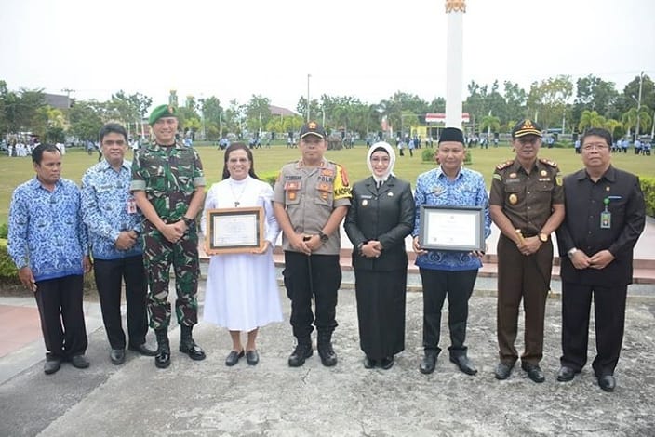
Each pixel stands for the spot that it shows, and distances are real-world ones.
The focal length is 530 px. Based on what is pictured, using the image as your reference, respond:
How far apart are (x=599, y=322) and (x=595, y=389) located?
1.45ft

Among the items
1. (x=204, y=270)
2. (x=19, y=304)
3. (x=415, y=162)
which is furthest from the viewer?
(x=415, y=162)

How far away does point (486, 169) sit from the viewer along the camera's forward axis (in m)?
20.3

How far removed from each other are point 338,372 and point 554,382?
4.88 feet

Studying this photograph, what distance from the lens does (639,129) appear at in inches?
1967

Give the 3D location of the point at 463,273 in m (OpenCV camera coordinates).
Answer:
(0.95, 0.39, 3.72)

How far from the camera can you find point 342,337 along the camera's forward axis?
4.57m

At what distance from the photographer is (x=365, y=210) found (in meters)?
3.75

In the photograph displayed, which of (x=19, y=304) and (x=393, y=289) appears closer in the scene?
(x=393, y=289)

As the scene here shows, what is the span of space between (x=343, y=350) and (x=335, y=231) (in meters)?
1.08

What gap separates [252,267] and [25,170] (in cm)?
2134

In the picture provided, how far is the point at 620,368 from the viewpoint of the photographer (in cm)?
383

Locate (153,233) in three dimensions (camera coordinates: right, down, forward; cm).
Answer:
(-125, 11, 382)

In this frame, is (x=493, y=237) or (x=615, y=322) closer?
(x=615, y=322)

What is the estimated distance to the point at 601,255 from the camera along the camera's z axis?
343cm

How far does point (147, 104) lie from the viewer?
7425 cm

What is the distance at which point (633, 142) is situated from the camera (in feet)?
159

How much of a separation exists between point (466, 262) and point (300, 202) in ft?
4.07

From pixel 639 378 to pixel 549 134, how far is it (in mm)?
51736

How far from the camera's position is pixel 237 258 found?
3930mm

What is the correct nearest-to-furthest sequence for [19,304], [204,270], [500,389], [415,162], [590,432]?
1. [590,432]
2. [500,389]
3. [19,304]
4. [204,270]
5. [415,162]

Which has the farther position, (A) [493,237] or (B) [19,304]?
(A) [493,237]

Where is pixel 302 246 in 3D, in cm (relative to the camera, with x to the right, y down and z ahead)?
(-17, 20, 372)
